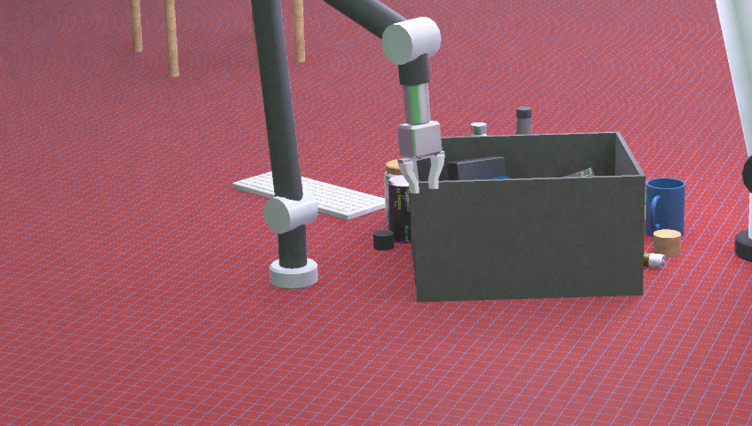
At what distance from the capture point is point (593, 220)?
2943mm

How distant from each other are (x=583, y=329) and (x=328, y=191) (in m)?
0.910

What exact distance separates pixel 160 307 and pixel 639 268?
0.851m

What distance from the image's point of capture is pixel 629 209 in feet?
9.638

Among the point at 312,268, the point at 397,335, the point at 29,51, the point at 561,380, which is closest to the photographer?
the point at 561,380

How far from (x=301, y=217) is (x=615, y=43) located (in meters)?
2.208

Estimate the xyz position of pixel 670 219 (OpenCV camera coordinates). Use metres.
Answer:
(0.571, 0.013, 3.266)

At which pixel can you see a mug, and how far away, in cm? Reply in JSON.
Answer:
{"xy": [664, 205], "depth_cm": 325.8}

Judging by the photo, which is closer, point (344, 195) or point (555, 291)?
point (555, 291)

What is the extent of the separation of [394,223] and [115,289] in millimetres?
562

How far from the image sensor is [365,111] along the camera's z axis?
4.305 metres

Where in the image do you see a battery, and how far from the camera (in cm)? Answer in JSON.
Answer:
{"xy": [654, 260], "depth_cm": 310.8}

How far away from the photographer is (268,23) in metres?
2.955

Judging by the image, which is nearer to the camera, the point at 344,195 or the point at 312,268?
the point at 312,268

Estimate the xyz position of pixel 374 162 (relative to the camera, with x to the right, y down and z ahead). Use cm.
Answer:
(-0.3, -11.4, 384.8)

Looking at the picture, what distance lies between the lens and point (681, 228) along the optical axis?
3.285 m

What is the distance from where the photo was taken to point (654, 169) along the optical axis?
12.264ft

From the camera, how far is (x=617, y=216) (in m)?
2.941

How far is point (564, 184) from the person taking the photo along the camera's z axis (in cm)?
292.2
